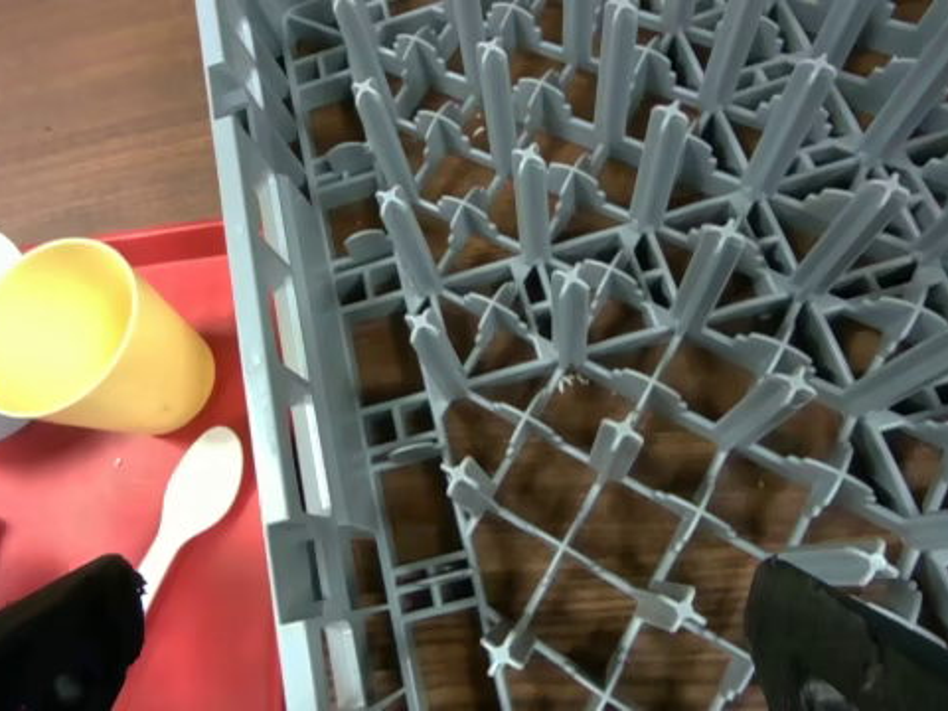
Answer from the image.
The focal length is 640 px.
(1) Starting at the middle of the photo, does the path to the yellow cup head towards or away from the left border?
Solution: towards
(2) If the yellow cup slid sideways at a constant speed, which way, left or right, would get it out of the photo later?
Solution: right
